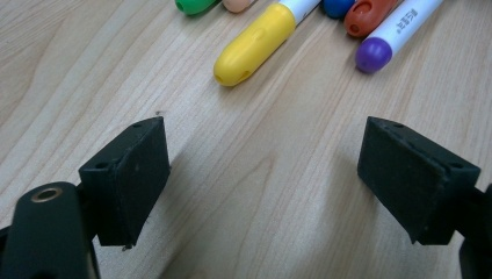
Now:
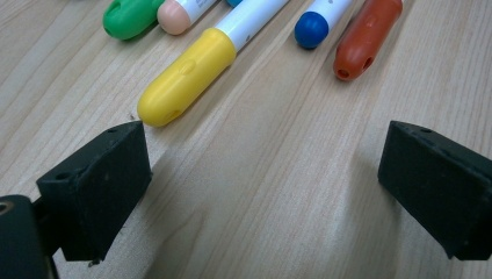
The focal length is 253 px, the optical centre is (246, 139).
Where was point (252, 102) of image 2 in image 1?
[308, 70]
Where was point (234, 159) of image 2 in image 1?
[296, 117]
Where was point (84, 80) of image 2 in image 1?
[155, 48]
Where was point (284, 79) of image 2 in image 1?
[335, 52]
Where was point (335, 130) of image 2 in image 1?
[384, 96]
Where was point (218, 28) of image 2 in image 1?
[282, 3]
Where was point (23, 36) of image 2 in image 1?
[99, 11]
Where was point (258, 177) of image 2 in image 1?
[318, 131]
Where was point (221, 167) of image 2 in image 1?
[285, 123]
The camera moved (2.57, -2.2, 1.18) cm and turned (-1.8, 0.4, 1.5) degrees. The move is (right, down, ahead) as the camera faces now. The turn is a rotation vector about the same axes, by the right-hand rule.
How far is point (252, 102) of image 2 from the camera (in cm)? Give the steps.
Same point in image 1: (308, 70)
Lens distortion: small
Without the rotation = (308, 70) rotated by (1.8, -0.4, -1.5) degrees = (305, 60)
Disparity in x = 305 - 252 = 53 px
Pixels from centre = 305 - 246 = 59 px
Depth = (focal length * move right - pixels from centre * move ahead) / disparity = (253 * 2.57 - 59 * 1.18) / 53 = (650.21 - 69.62) / 53 = 580.59 / 53 = 11.0 cm
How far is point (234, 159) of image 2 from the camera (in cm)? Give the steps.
Same point in image 1: (296, 117)
Lens distortion: small
Without the rotation = (296, 117) rotated by (1.8, -0.4, -1.5) degrees = (294, 108)
Disparity in x = 294 - 234 = 60 px
Pixels from centre = 294 - 246 = 48 px
Depth = (focal length * move right - pixels from centre * move ahead) / disparity = (253 * 2.57 - 48 * 1.18) / 60 = (650.21 - 56.64) / 60 = 593.57 / 60 = 9.9 cm
